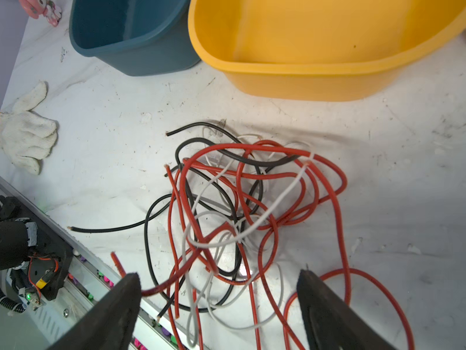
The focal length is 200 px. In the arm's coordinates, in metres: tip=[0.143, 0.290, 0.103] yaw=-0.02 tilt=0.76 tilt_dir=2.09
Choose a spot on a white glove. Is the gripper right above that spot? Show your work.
White glove: at (28, 136)
Where the gripper would land: (256, 247)
Offset right in the picture ≈ -0.368 m
Offset up in the picture ≈ 0.138 m
Picture right, in the arm's axes = (cos(yaw), sin(yaw)) = (cos(-0.02), sin(-0.02)) = (1.000, -0.020)
Picture up, in the arm's axes = (-sin(yaw), cos(yaw)) = (0.020, 1.000)
Move = offset right * picture right + offset up * picture up = -0.368 * (1.000, -0.020) + 0.138 * (0.020, 1.000) = (-0.365, 0.145) m
New position = tip + move = (0.143, 0.290) + (-0.365, 0.145) = (-0.222, 0.435) m
Length of the move = sqrt((-0.365)^2 + 0.145^2) = 0.393 m
Lined up (within 0.02 m)? 0.393 >= 0.02, so no
